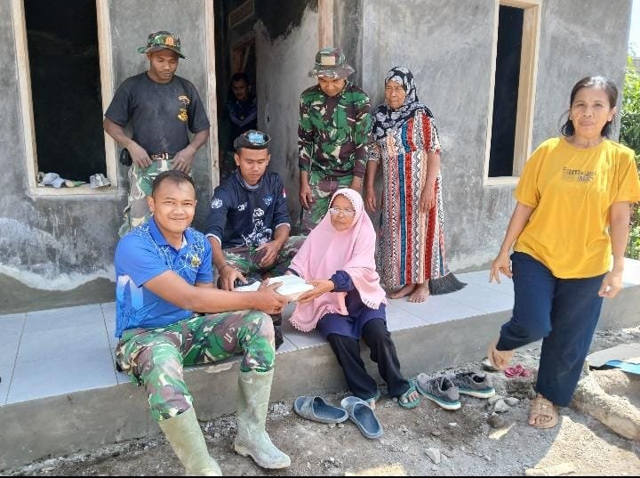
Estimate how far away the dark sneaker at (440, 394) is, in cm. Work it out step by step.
Edges: (416, 377), (461, 406)
Actual span across the view: about 31.3 cm
Span in pixels = sqrt((461 - 416)^2 + (406 - 377)^2) = 54 px
Focal length: about 520 px
Distance from the camera = focal length * actual span / span in pixels = 520 * 31.3 / 54 = 301.4 cm
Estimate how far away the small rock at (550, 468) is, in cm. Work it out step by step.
Edges: (524, 470), (576, 469)
Actual span across the view: about 25.4 cm
Span in pixels = sqrt((576 - 524)^2 + (470 - 469)^2) = 52 px
Distance from the camera = focal length * actual span / span in pixels = 520 * 25.4 / 52 = 254.0 cm
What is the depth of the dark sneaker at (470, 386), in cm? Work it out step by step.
Edges: (451, 379), (494, 388)
Actual span across the view: about 26.8 cm
Span in pixels = sqrt((494 - 451)^2 + (388 - 379)^2) = 44 px
Distance from the camera = focal length * actual span / span in pixels = 520 * 26.8 / 44 = 316.7 cm
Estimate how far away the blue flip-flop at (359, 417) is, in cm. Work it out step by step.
Edges: (346, 396), (379, 438)
Actual span across the view: about 28.2 cm
Span in pixels = sqrt((379 - 346)^2 + (438 - 396)^2) = 53 px
Distance from the camera = focal length * actual span / span in pixels = 520 * 28.2 / 53 = 276.7 cm
